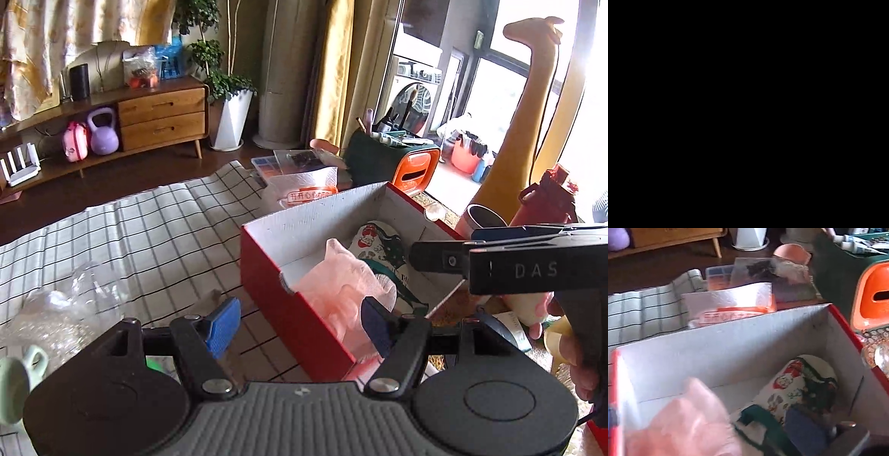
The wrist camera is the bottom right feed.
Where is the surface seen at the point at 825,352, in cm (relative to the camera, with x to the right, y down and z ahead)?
(10.3, 1.4, 40.1)

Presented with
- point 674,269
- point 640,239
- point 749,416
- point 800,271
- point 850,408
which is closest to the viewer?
point 749,416

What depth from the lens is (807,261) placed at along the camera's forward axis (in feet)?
1.792

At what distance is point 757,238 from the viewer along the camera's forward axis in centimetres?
171.7

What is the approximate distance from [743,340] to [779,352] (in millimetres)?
56

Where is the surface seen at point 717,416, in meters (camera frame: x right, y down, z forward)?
(-0.028, 0.069, 0.277)

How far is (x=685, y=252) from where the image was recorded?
5.801ft

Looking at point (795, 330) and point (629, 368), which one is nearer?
point (629, 368)

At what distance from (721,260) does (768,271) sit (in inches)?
48.66

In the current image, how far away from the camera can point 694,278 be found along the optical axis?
1.959ft

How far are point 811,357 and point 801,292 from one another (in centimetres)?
15.3

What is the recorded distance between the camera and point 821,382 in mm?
375

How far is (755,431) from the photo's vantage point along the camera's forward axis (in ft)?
1.055

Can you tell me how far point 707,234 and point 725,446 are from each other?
1.515 meters

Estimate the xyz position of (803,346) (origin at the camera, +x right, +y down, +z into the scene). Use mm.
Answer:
(74, 6, 405)

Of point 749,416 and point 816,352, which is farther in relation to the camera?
point 816,352

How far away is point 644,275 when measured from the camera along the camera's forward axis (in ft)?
5.324

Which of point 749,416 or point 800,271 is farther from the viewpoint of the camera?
point 800,271

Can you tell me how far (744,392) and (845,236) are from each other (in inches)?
10.90

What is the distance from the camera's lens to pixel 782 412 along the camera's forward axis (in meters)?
0.336

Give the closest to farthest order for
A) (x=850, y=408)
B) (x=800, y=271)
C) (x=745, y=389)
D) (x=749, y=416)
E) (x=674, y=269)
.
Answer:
(x=749, y=416) → (x=850, y=408) → (x=745, y=389) → (x=800, y=271) → (x=674, y=269)

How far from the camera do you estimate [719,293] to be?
1.332 feet

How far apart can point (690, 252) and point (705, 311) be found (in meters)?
1.478
